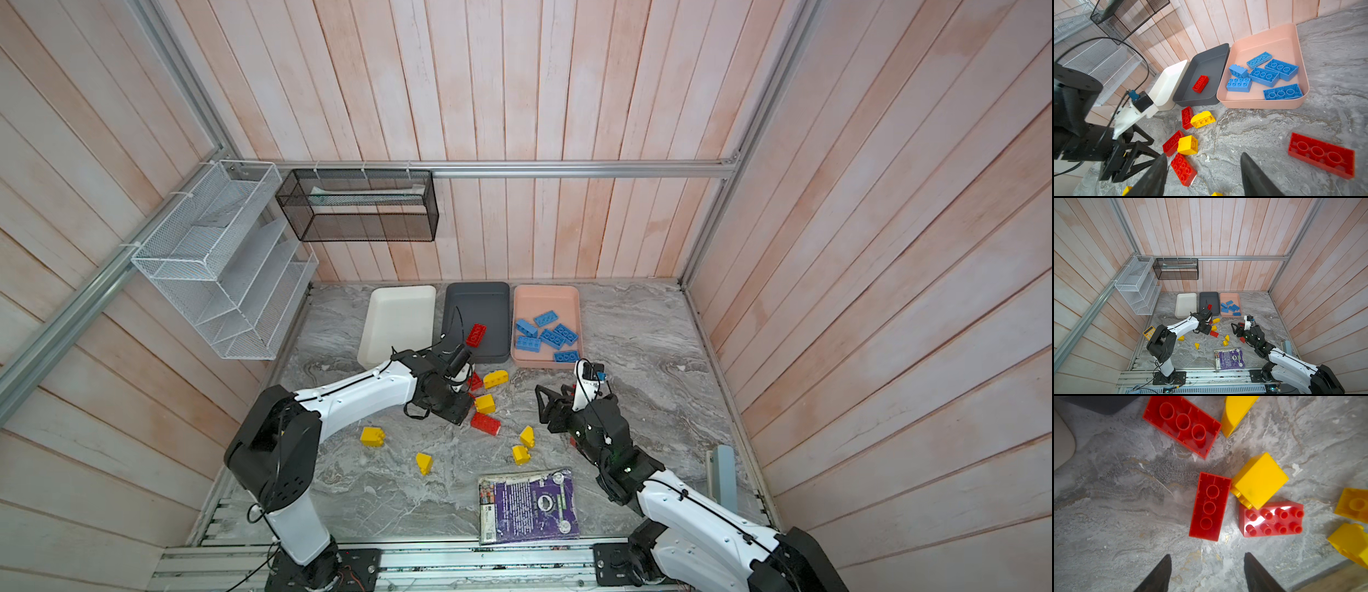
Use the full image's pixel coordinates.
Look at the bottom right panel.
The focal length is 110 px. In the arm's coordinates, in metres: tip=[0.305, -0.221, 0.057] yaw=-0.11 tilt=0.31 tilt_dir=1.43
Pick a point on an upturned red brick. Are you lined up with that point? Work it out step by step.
Upturned red brick: pixel (1210, 506)
Going straight down, the gripper lands at: (1206, 533)
Offset right in the image ≈ 0.005 m
Offset up in the image ≈ 0.038 m
Image right, in the arm's axes = (cos(yaw), sin(yaw)) = (cos(-0.11), sin(-0.11)) = (0.994, -0.110)
Image up, in the arm's axes = (-sin(yaw), cos(yaw)) = (0.110, 0.994)
Move = offset right · image right + offset up · image up = 0.005 · (0.994, -0.110) + 0.038 · (0.110, 0.994) = (0.009, 0.037) m
New position = tip + move = (0.305, -0.221) + (0.009, 0.037) = (0.314, -0.184) m
Length of the move = √(0.009² + 0.037²) = 0.038 m
Lined up (within 0.02 m)? 0.038 ≥ 0.02, so no
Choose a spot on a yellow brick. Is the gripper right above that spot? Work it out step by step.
Yellow brick: pixel (1259, 480)
Going straight down, the gripper lands at: (1206, 533)
Offset right in the image ≈ 0.047 m
Offset up in the image ≈ 0.063 m
Image right, in the arm's axes = (cos(yaw), sin(yaw)) = (cos(-0.11), sin(-0.11)) = (0.994, -0.110)
Image up, in the arm's axes = (-sin(yaw), cos(yaw)) = (0.110, 0.994)
Move = offset right · image right + offset up · image up = 0.047 · (0.994, -0.110) + 0.063 · (0.110, 0.994) = (0.054, 0.057) m
New position = tip + move = (0.305, -0.221) + (0.054, 0.057) = (0.359, -0.164) m
Length of the move = √(0.054² + 0.057²) = 0.079 m
Lined up (within 0.02 m)? 0.079 ≥ 0.02, so no
